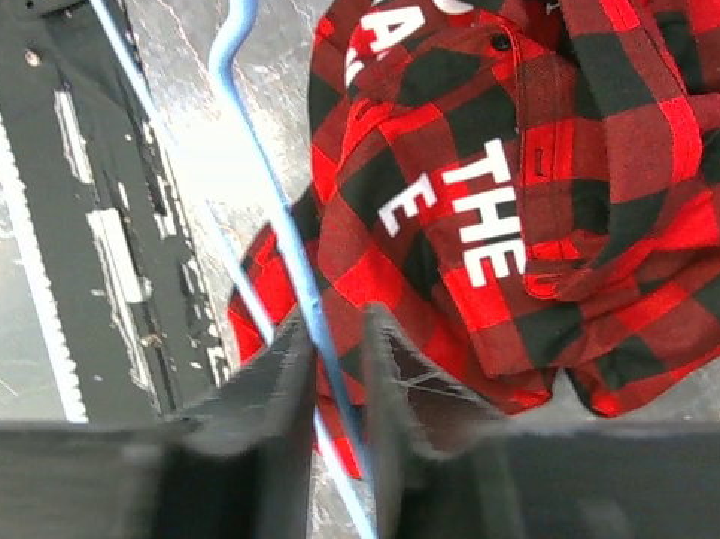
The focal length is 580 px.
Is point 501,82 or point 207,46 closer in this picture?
point 501,82

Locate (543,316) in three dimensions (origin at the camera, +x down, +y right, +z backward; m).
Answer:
(0.026, 0.104, -0.332)

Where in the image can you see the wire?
(261, 149)

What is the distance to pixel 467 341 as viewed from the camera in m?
0.370

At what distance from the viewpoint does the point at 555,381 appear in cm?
40.4

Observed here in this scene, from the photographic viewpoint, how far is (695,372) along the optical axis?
1.306 ft

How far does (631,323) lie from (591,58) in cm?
15.9

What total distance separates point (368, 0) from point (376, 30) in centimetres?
4.3

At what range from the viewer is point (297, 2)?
414 millimetres

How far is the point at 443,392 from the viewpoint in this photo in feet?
0.295

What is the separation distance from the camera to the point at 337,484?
0.409 meters

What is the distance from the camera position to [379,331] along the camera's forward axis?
120mm

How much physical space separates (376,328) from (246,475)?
79 mm

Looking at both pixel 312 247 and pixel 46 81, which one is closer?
pixel 312 247

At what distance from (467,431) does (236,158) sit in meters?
0.375

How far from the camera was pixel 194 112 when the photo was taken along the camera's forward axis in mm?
420

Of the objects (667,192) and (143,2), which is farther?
(143,2)

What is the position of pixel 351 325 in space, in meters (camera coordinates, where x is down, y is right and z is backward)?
(0.032, -0.005, -0.332)
